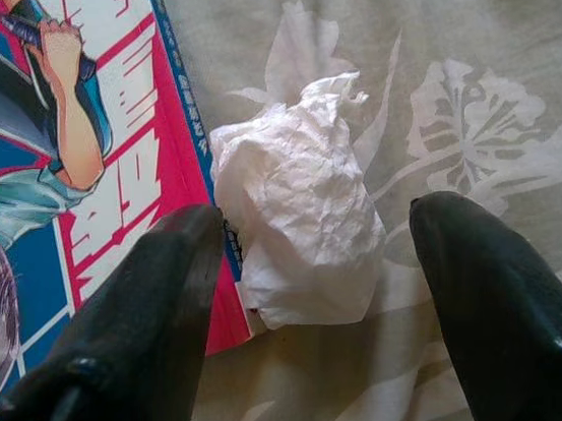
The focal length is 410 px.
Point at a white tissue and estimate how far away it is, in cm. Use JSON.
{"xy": [292, 194], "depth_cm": 9.3}
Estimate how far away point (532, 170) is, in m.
0.131
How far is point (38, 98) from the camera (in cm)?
13.6
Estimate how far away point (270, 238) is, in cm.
10.2
